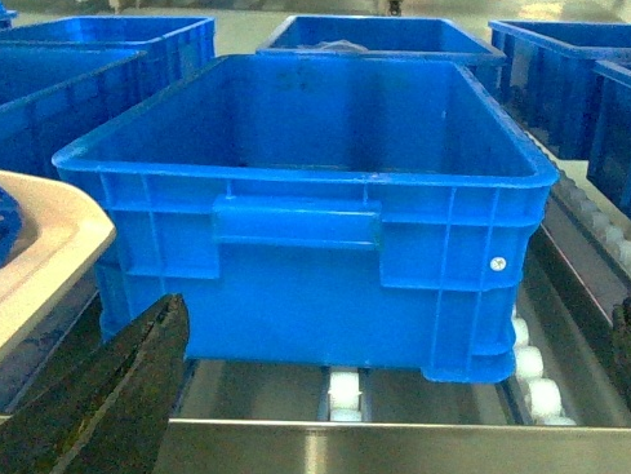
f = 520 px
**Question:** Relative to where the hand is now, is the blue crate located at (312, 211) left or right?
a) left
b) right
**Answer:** a

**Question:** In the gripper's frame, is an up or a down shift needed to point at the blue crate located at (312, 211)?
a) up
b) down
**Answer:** b

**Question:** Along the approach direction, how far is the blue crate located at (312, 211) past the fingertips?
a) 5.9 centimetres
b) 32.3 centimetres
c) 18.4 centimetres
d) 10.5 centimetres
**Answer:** c

